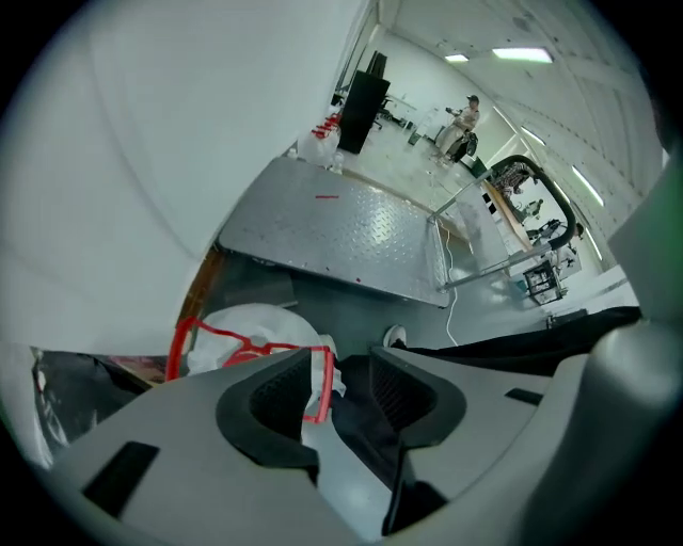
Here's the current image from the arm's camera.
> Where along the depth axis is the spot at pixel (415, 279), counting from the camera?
The camera is 71.9 centimetres from the spot at pixel (415, 279).
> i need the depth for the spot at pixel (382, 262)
The spot at pixel (382, 262) sits about 70.0 centimetres away.
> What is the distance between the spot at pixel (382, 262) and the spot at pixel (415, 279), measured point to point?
approx 18.7 centimetres
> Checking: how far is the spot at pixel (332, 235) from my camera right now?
The camera is 68.0 centimetres from the spot at pixel (332, 235).
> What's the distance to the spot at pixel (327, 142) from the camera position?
111.7 centimetres or so.
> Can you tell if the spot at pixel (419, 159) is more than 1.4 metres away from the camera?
yes
